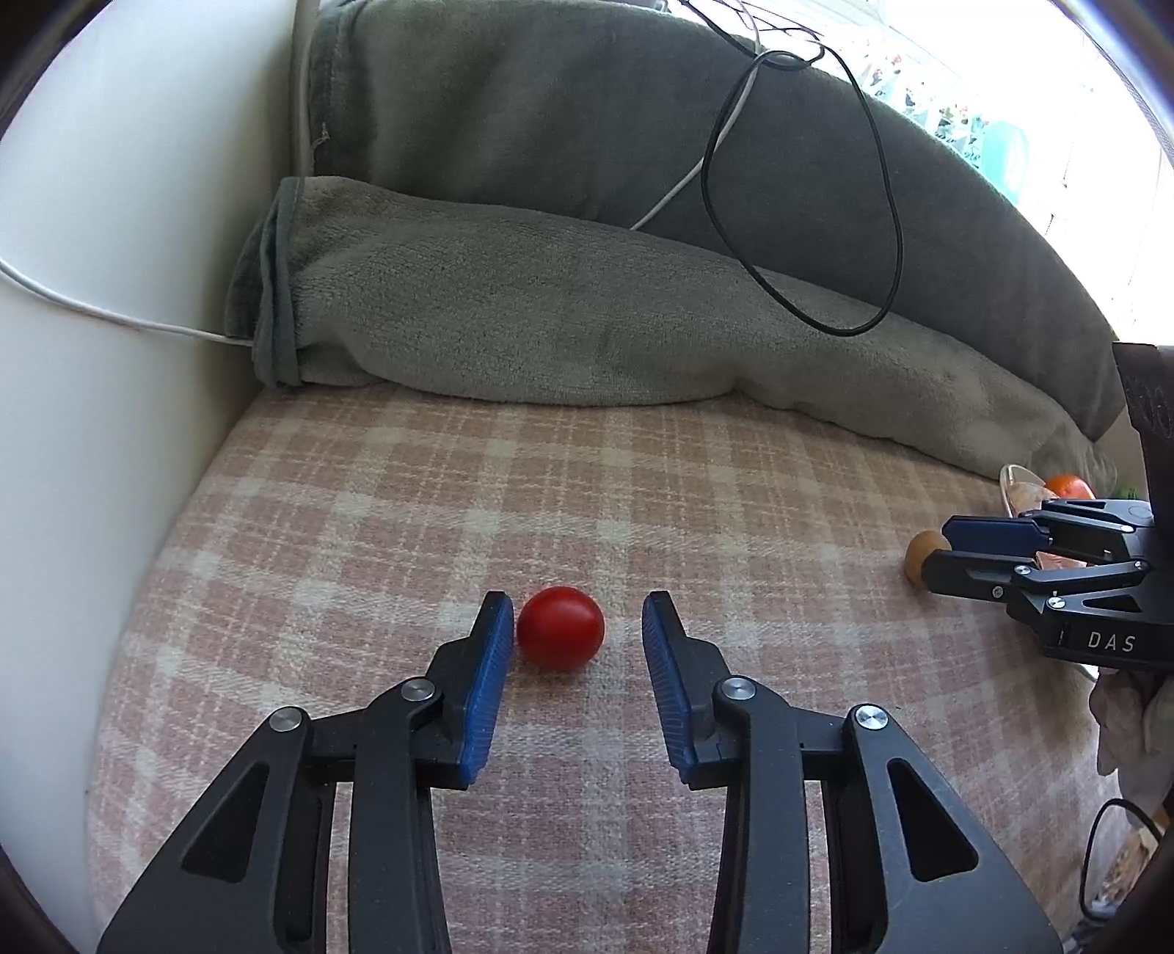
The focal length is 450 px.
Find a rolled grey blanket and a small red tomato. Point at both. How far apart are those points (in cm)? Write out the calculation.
Rolled grey blanket: at (588, 323), depth ≈ 19.5 cm
Small red tomato: at (560, 637), depth ≈ 12.0 cm
Gap in the image plane ≈ 11.5 cm
Depth gap = 19.5 − 12.0 = 7.5 cm
Straight-line distance = √(gap in the image plane² + depth gap²) = √(11.5² + 7.5²) = 13.7 cm
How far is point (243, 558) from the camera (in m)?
0.129
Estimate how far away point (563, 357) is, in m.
0.198
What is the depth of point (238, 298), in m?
0.145
